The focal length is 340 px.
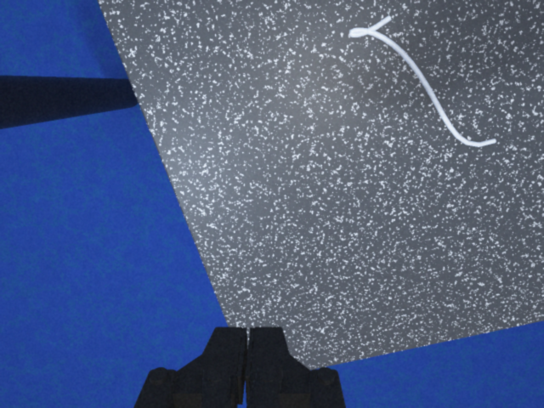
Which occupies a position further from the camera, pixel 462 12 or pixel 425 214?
pixel 425 214

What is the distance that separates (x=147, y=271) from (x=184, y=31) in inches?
46.78

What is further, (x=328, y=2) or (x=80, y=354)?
(x=80, y=354)

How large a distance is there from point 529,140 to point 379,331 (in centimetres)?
24.3

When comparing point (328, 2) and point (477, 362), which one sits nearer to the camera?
point (328, 2)

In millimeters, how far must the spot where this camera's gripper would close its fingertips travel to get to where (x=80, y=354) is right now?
1687

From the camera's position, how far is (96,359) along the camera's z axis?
4.842ft

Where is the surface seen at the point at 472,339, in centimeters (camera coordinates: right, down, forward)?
(81.9, 55.5, 140.7)

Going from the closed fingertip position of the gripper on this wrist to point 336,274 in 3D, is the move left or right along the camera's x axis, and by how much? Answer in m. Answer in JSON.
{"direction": "right", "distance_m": 0.076}

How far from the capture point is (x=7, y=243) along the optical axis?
1299 millimetres

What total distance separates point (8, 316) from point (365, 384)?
5.005 ft

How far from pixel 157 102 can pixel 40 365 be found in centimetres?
168.9

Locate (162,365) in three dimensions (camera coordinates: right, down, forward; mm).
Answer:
(-470, 694, 1480)

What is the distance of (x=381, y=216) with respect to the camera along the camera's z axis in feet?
1.119

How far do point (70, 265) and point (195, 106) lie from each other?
1281 mm

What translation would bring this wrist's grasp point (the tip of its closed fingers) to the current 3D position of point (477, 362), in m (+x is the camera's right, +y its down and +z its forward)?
(0.871, 0.622, 1.331)

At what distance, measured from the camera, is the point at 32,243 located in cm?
129.7

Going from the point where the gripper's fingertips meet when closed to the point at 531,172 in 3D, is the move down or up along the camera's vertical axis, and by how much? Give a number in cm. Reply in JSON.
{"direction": "up", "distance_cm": 7.5}

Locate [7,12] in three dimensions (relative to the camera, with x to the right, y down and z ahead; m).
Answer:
(-0.800, -0.579, 1.039)

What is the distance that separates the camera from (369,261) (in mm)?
358

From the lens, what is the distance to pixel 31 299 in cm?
138.1

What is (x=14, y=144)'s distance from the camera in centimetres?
117.3

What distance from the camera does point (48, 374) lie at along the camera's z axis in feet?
4.951

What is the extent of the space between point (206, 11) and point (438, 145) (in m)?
0.235

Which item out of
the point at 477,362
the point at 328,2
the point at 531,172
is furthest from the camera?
the point at 477,362

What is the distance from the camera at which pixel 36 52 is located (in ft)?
3.525

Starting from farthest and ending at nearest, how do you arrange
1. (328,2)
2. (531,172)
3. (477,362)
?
(477,362) → (531,172) → (328,2)
